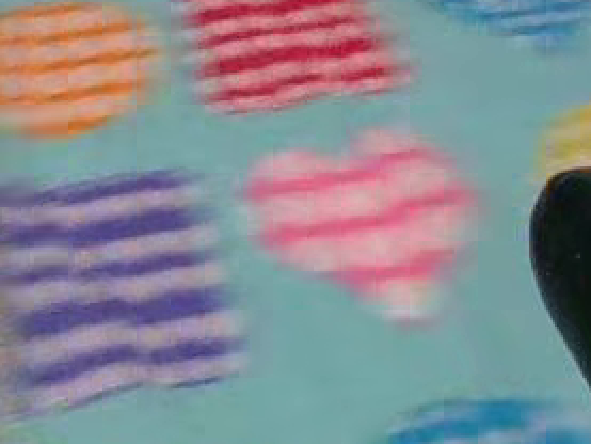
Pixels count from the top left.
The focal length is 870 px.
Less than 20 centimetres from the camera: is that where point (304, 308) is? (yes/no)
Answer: no
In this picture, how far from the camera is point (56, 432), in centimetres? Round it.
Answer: 39
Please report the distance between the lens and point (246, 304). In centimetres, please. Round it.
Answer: 44
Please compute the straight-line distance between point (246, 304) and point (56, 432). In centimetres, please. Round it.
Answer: 11
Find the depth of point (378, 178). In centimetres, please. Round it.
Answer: 50
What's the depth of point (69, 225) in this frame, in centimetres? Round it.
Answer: 46
